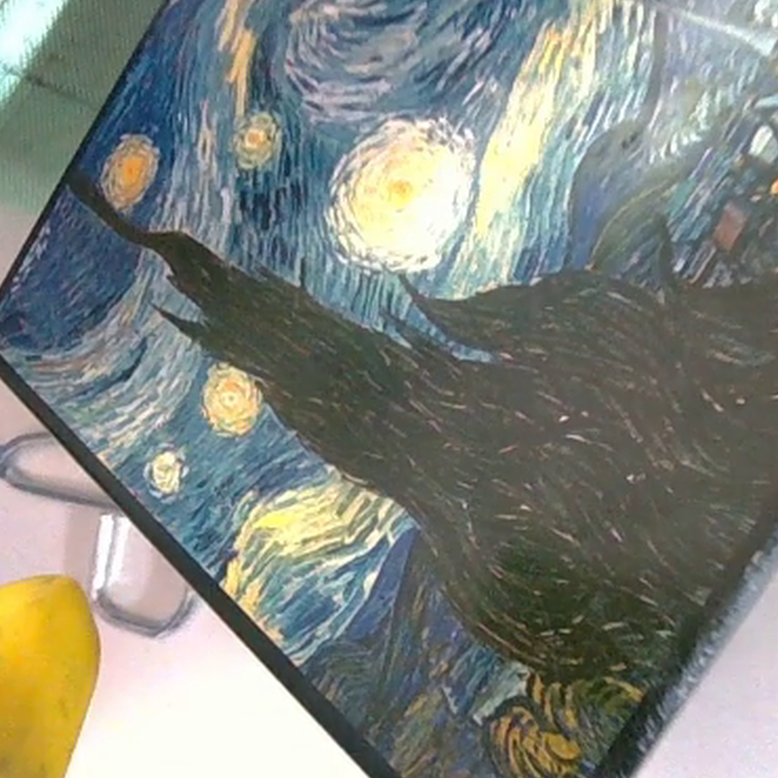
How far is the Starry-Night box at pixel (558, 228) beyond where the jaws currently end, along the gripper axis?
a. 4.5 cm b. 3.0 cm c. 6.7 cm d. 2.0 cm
c
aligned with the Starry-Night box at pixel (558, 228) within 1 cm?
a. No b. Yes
a
